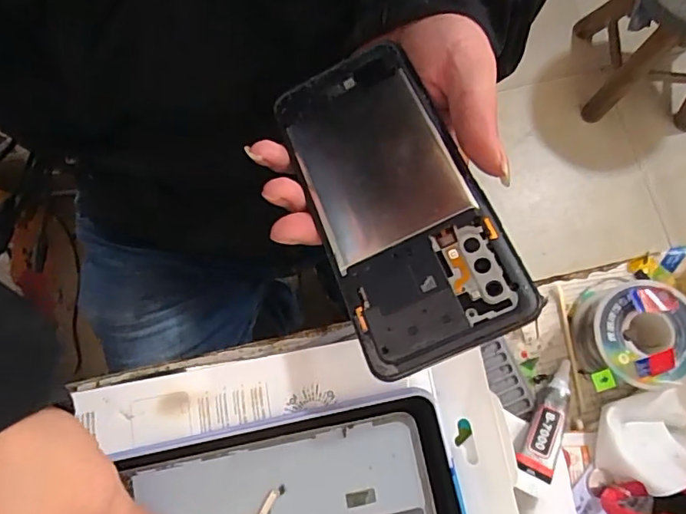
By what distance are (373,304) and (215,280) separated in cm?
34.6

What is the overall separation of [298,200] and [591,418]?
7.67 inches

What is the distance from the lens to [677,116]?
1094mm

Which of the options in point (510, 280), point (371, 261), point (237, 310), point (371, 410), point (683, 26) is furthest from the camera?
point (683, 26)

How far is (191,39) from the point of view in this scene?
0.329 m

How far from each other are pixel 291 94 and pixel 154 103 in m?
0.124

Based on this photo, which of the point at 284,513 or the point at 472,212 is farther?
the point at 284,513

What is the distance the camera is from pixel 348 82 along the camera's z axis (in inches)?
10.46

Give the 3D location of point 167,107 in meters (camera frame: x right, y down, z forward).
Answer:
(-0.121, -0.103, 0.349)

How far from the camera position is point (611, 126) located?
3.772 ft

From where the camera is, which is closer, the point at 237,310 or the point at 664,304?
the point at 664,304

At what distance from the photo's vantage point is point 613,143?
113.9 cm

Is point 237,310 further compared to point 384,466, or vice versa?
point 237,310

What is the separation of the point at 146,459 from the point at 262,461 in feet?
0.187

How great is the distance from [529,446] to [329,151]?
0.584 ft

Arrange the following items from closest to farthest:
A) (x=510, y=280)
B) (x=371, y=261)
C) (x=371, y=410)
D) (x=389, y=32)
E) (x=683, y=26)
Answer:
(x=510, y=280), (x=371, y=261), (x=371, y=410), (x=389, y=32), (x=683, y=26)

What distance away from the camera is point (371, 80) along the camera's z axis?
0.261 m

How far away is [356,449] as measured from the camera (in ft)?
0.819

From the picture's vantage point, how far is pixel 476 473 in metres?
0.251

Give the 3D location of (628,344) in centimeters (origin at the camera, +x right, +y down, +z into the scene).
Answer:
(14.2, 4.4, 25.3)

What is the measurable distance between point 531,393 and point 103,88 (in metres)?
0.323

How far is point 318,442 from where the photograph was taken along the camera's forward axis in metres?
0.250

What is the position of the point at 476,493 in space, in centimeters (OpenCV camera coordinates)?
(6.6, 11.7, 25.1)
